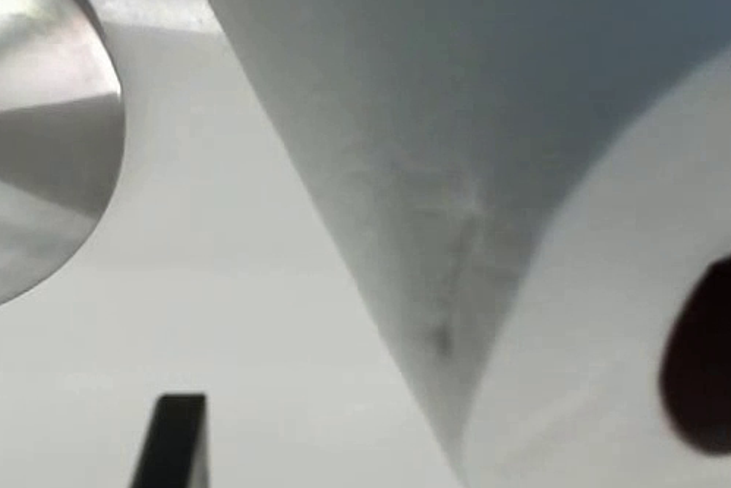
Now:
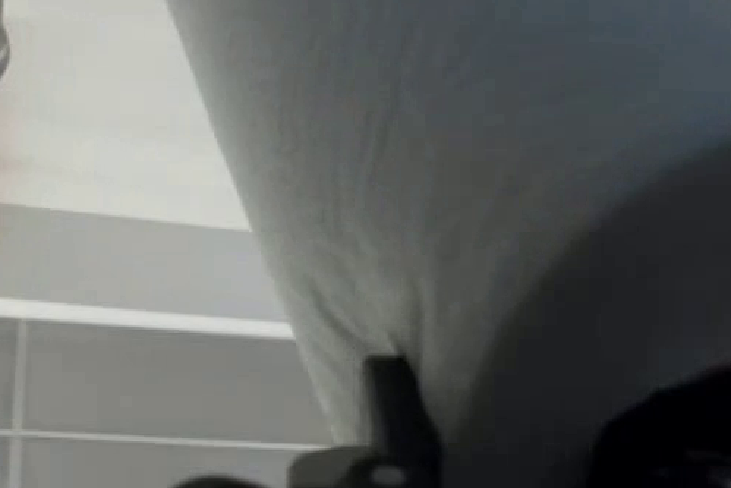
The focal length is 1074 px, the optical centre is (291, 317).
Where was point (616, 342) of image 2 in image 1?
moved
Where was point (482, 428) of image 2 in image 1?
moved
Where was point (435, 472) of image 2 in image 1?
on the gripper
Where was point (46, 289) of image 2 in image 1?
out of view
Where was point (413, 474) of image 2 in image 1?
on the gripper
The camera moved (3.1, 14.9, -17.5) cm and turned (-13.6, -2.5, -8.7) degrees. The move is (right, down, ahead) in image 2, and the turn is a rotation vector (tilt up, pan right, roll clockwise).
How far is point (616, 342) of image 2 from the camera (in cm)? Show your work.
Same point in image 1: it moved, so can't triangulate
Estimated depth ≈ 13.0 cm
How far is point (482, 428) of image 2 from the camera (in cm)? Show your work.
Same point in image 1: it moved, so can't triangulate
Estimated depth ≈ 13.4 cm
